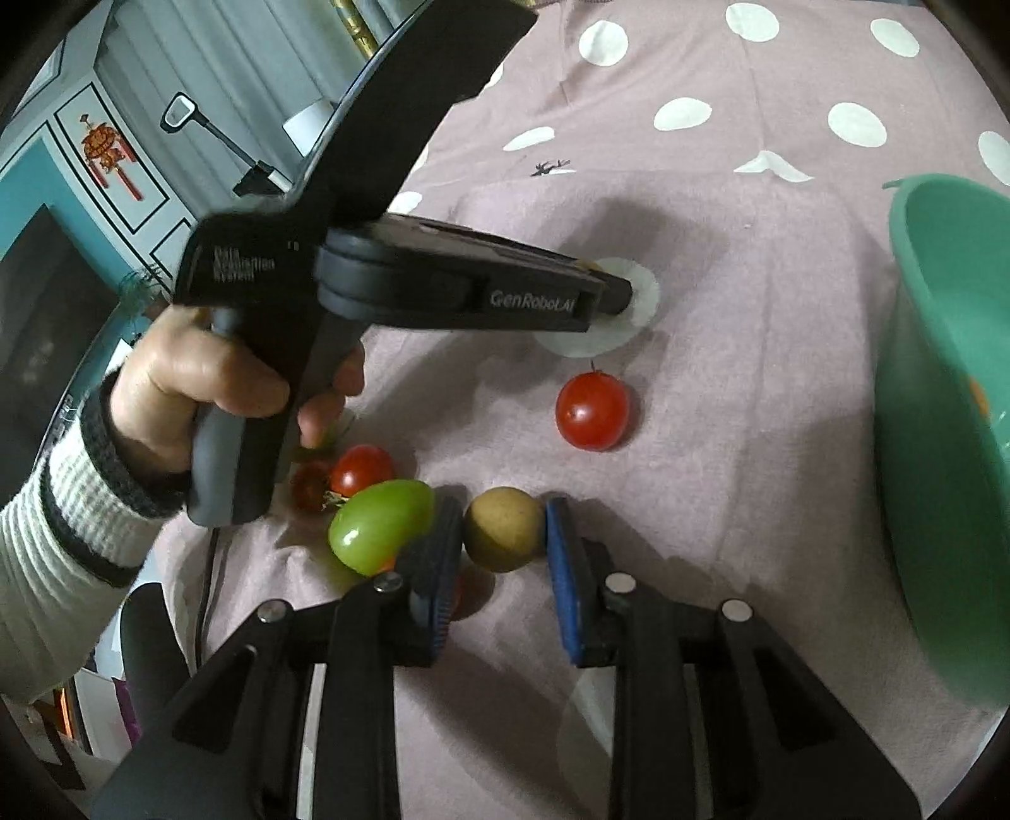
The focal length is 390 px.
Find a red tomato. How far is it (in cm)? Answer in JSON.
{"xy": [311, 487], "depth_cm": 16.6}
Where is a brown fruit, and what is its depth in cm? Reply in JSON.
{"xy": [504, 528], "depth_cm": 10.5}
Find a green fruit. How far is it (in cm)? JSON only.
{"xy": [382, 530], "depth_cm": 12.6}
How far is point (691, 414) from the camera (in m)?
0.128
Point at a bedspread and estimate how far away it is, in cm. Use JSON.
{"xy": [726, 379], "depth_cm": 12.5}
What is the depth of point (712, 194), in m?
0.171
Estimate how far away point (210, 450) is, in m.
0.106
